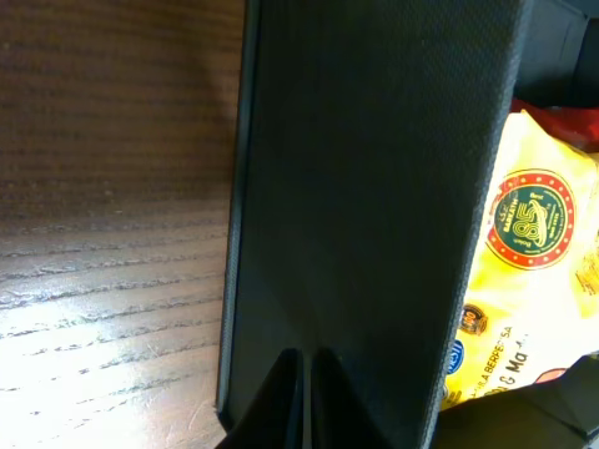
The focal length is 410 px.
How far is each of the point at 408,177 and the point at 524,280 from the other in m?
0.091

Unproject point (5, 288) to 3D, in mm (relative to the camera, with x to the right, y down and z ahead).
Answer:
(-73, 16, 100)

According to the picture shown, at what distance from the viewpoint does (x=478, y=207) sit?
0.061 metres

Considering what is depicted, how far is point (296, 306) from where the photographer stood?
0.102 m

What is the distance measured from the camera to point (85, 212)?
0.106 m

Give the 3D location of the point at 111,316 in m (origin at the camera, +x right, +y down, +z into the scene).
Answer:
(-0.054, 0.026, 0.117)

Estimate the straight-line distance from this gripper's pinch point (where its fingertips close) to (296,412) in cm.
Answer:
2.4

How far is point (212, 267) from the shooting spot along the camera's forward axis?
0.131m

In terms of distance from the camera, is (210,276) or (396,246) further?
(210,276)

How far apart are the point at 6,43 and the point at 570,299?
183mm

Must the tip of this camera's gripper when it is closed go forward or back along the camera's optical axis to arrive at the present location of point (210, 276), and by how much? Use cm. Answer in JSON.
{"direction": "forward", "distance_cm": 3.6}

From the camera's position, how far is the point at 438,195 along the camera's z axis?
0.065 meters

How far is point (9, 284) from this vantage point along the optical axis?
3.95 inches

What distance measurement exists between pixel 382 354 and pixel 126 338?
8.1 centimetres

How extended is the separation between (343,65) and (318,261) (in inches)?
1.65

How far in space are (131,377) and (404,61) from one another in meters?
0.118

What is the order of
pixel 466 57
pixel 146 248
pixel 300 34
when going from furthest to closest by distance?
pixel 146 248, pixel 300 34, pixel 466 57

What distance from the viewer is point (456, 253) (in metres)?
0.063

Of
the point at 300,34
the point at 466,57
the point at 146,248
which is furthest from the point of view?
the point at 146,248

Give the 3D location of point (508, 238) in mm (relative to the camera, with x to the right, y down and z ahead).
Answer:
(68, 5, 130)

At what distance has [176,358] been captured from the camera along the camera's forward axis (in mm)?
133

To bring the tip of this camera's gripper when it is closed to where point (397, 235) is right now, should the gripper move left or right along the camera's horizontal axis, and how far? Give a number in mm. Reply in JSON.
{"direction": "right", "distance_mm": 17}

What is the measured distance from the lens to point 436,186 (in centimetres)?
6.5

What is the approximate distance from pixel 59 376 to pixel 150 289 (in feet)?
0.109

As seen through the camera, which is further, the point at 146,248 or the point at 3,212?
the point at 146,248

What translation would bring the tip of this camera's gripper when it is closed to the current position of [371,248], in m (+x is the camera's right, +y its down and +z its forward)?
(0.013, -0.029, -0.017)
